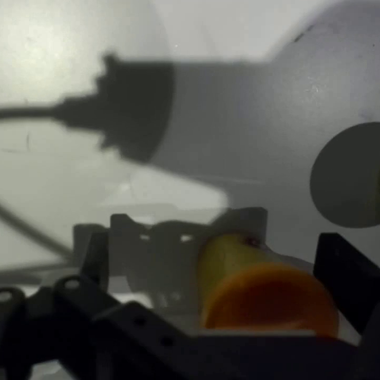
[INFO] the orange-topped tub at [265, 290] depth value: 144 millimetres
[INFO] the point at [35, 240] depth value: 182 millimetres
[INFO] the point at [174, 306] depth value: 204 millimetres
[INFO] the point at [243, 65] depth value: 177 millimetres
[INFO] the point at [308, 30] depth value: 177 millimetres
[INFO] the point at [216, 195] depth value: 191 millimetres
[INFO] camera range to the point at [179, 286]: 201 millimetres
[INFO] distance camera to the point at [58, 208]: 179 millimetres
